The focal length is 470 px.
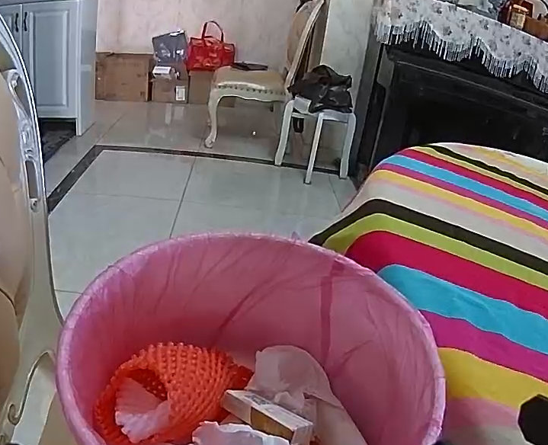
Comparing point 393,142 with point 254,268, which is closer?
point 254,268

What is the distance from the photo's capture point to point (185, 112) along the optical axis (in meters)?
3.689

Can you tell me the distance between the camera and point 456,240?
533mm

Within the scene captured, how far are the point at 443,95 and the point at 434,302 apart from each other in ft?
7.477

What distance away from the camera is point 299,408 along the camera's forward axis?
1.145 feet

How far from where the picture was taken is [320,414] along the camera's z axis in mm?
358

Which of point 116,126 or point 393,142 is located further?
point 116,126

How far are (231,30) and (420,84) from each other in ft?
7.044

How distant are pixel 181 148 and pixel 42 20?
1286mm

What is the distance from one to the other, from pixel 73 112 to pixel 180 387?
307.5 cm

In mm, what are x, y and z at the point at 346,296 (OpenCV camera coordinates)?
(57, 57, 360)

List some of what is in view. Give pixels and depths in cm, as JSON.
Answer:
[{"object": "pink-lined trash bin", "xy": [254, 411], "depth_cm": 32.6}]

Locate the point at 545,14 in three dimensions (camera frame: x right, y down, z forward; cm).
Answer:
(175.1, -142.9, 246.7)

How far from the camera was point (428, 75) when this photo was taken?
2339mm

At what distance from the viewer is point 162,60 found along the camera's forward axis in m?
3.865

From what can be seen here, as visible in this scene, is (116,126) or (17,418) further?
(116,126)

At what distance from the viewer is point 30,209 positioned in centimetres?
53.9

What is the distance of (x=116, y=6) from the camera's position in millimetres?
3771
